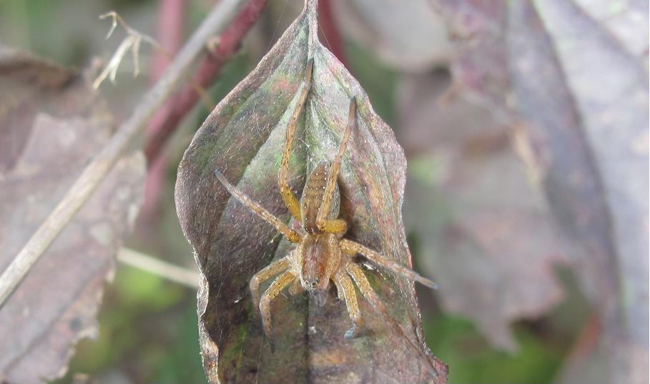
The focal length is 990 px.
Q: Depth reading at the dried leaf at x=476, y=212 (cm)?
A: about 18.0 cm
